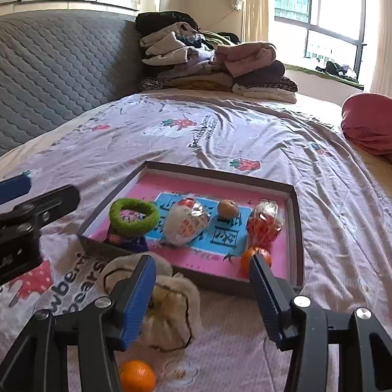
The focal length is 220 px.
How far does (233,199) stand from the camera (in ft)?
1.276

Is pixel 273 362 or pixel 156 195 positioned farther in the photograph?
pixel 156 195

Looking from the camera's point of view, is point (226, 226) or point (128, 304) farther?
point (226, 226)

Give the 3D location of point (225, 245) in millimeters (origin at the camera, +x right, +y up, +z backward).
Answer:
(42, -70, -301)

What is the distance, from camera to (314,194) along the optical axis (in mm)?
407

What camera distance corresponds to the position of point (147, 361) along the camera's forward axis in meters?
0.171

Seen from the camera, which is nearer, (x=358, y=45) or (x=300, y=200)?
(x=300, y=200)

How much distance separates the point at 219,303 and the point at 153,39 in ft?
4.968

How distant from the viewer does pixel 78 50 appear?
0.772 metres

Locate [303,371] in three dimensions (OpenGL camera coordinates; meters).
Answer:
(0.032, -0.052, -0.044)

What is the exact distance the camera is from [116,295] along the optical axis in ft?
0.284

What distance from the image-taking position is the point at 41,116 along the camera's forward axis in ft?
2.226

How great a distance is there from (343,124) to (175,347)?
3.113 feet

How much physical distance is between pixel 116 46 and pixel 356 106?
4.209 feet

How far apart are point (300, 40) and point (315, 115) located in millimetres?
2645

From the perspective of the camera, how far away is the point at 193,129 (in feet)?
2.094

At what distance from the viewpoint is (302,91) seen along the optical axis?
7.735ft
